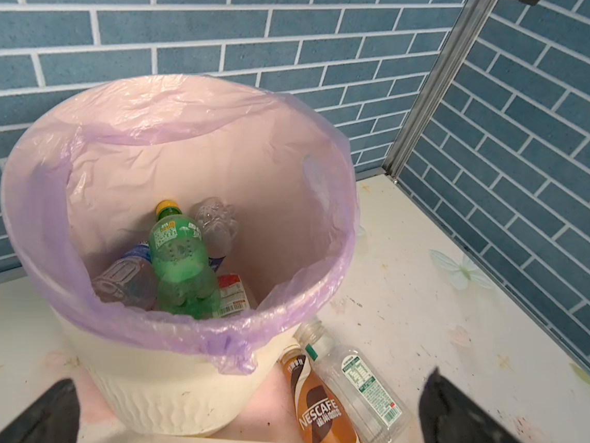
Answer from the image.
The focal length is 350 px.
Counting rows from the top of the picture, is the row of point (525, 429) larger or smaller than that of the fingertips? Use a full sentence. The row number is larger for point (525, 429).
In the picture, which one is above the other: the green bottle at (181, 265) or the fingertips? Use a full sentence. The green bottle at (181, 265) appears above the fingertips in the picture.
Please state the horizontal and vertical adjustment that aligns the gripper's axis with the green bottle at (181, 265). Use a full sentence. It's 0.066 m to the left and 0.142 m down in the gripper's frame.
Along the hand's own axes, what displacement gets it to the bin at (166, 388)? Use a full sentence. It's 0.055 m to the left, 0.140 m down and 0.101 m forward in the gripper's frame.
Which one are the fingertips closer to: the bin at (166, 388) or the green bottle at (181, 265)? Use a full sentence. Weighing the bin at (166, 388) against the green bottle at (181, 265), the one closer to the hand is the bin.
